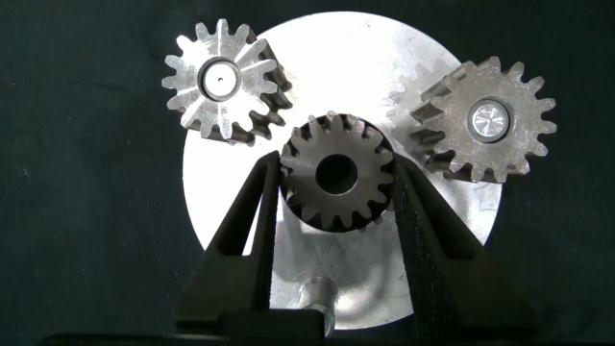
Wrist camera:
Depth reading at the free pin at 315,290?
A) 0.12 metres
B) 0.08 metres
A) 0.12 metres
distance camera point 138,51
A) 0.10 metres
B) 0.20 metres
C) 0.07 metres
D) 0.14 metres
D) 0.14 metres
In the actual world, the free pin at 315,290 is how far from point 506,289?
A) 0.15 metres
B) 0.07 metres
B) 0.07 metres
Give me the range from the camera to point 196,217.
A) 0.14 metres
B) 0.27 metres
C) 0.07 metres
A) 0.14 metres
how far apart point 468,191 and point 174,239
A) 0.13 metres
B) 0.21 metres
A) 0.13 metres
